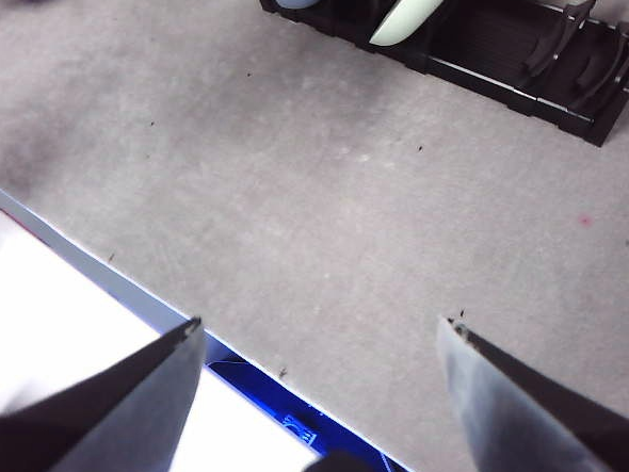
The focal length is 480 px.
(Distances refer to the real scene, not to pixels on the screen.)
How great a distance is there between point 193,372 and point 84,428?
4.4 centimetres

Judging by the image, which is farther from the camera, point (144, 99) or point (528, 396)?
point (144, 99)

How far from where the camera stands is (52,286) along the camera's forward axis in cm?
50.1

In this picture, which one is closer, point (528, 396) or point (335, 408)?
point (528, 396)

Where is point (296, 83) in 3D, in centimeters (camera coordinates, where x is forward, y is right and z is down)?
(52.4, -1.9, -16.6)

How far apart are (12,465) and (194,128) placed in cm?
50.3

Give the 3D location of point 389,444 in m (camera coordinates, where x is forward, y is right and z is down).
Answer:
(0.381, 0.060, 0.166)

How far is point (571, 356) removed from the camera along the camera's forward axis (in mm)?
373

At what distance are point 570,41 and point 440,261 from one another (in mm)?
252

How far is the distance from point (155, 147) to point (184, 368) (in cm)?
46.3

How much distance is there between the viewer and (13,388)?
0.469m

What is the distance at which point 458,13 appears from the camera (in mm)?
501

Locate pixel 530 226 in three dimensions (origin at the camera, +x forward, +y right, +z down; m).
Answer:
(0.415, 0.188, -0.008)

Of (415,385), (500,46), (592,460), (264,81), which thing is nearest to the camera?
(592,460)

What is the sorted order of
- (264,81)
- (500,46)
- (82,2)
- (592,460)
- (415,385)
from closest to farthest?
(592,460)
(415,385)
(500,46)
(264,81)
(82,2)

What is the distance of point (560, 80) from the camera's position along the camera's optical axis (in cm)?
44.7

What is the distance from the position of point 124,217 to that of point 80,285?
0.079 m

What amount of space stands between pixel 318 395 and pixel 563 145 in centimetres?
31.4

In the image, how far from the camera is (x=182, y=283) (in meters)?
0.470

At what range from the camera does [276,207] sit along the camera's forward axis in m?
0.477

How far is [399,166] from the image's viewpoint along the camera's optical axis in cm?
46.3

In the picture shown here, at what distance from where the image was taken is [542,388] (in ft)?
0.303
